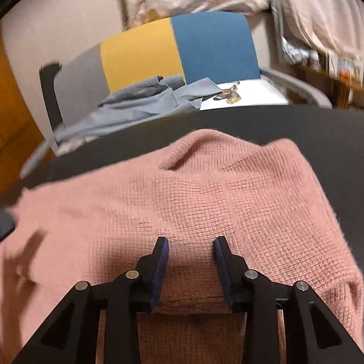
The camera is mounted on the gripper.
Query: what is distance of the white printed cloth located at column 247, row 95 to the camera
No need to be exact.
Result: About 56 cm from the camera.
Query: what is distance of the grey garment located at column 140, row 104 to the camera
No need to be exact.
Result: About 66 cm from the camera.
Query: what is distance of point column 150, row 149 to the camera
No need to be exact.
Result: About 27 cm from the camera.
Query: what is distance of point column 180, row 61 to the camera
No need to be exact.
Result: About 68 cm from the camera.
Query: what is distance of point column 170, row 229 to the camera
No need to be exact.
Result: About 13 cm from the camera.
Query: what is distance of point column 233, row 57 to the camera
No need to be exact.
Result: About 65 cm from the camera.
